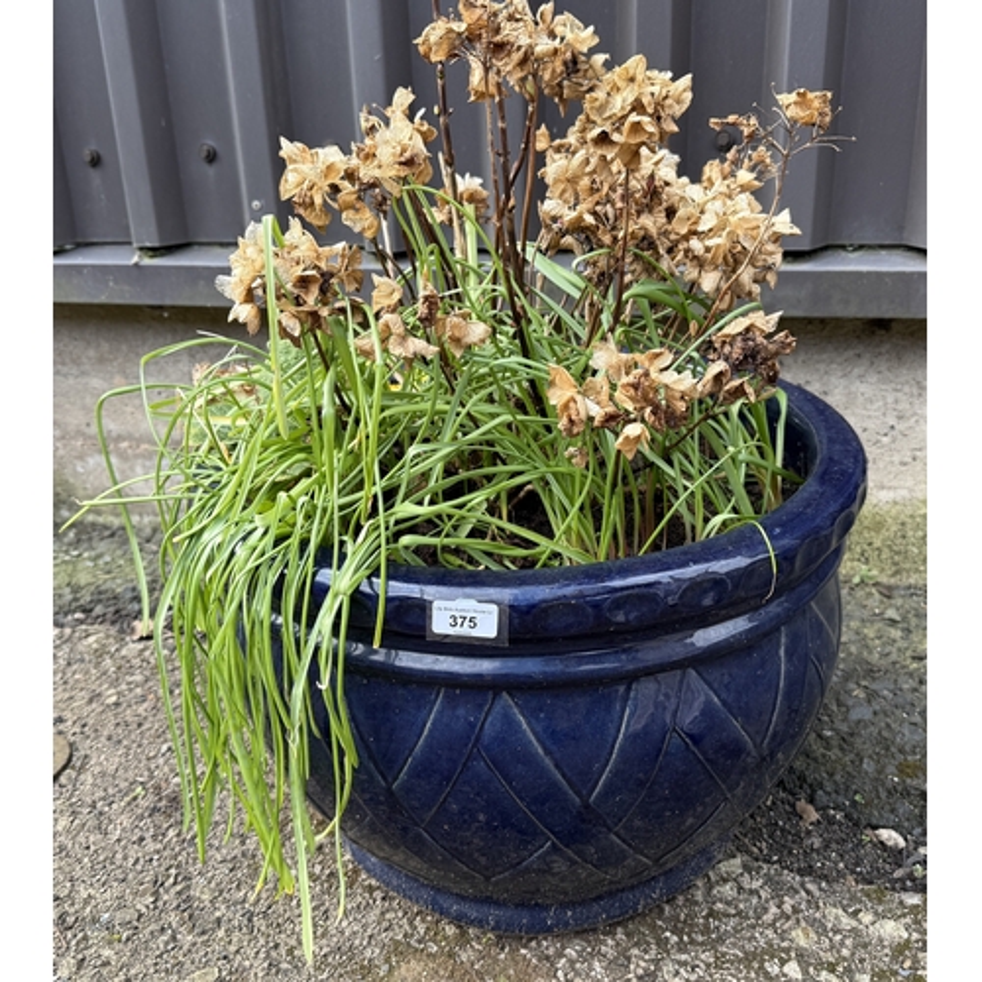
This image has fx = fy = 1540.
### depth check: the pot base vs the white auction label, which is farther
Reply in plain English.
The pot base sits farther back.

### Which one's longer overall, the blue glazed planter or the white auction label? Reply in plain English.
The blue glazed planter is the larger one.

